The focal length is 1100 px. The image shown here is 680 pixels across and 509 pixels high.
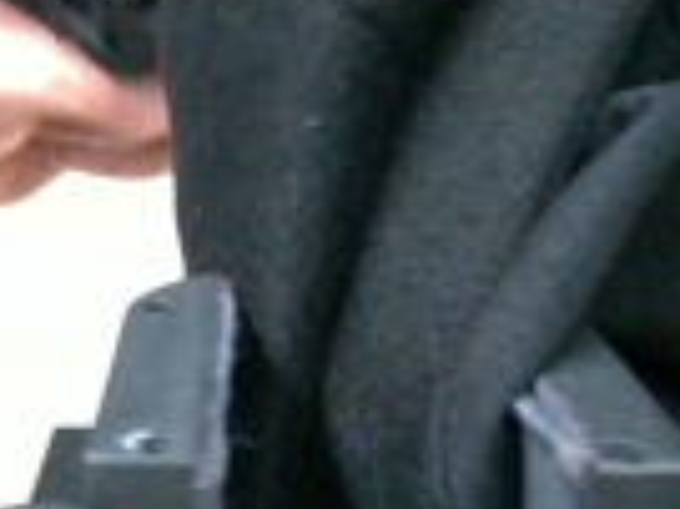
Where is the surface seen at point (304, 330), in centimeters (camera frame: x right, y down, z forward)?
(-0.3, 0.7, 9.7)

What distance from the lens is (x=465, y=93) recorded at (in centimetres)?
9.4

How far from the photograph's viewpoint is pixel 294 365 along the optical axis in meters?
0.097

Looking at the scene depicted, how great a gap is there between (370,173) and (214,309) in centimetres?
1.8

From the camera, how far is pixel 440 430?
0.090 metres

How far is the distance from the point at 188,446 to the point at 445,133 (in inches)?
1.41

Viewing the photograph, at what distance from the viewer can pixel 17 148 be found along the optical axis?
0.775 feet

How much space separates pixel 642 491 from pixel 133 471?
34 mm

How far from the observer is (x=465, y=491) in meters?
0.088

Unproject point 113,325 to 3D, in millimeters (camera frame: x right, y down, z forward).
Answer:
(-88, 27, 418)

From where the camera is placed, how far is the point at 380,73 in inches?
3.68

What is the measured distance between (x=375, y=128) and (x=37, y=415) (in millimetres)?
322

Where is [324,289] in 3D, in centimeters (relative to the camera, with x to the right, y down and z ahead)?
(-0.2, 0.3, 9.7)

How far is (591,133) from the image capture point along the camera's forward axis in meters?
0.093

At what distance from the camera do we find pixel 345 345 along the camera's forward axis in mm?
97

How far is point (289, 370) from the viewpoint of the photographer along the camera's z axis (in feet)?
0.318
